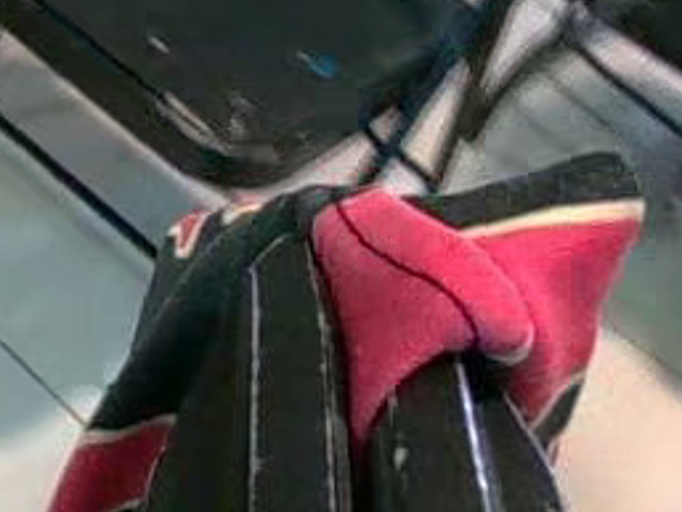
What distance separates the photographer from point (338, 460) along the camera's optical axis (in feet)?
0.24

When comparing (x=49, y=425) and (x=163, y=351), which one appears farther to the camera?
(x=49, y=425)

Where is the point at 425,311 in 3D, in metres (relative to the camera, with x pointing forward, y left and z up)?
(0.081, -0.006, -0.004)

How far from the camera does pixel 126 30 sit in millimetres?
786

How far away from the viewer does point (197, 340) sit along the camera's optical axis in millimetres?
98

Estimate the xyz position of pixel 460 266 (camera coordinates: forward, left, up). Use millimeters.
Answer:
(83, -9, -1)

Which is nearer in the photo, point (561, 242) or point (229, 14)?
point (561, 242)

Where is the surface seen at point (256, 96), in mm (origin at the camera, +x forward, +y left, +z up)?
(781, 63, 119)

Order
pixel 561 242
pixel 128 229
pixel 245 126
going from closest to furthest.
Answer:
1. pixel 561 242
2. pixel 245 126
3. pixel 128 229

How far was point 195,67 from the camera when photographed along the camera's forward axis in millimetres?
783

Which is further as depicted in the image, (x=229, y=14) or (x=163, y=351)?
(x=229, y=14)

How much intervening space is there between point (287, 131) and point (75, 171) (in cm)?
44.3

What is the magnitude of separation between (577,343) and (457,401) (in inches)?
0.95

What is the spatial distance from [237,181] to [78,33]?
6.50 inches

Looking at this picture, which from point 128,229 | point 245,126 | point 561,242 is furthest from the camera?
point 128,229

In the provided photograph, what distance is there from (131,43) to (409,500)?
0.75 m

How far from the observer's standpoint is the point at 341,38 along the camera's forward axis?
84.4cm

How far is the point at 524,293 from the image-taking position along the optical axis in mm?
89

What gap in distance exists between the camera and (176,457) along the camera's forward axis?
3.06 inches

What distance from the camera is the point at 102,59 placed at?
77.6 cm

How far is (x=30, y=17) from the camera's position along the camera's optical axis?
0.80m

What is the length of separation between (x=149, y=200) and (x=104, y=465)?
1044mm
